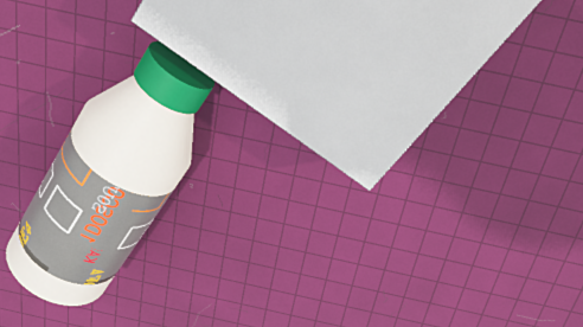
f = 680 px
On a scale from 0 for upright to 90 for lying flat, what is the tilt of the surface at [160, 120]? around 58 deg
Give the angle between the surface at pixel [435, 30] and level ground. around 0 deg
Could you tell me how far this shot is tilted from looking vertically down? around 25 deg
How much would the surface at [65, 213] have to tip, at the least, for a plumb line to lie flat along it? around 74 deg
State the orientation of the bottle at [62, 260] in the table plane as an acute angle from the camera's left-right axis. around 55 deg
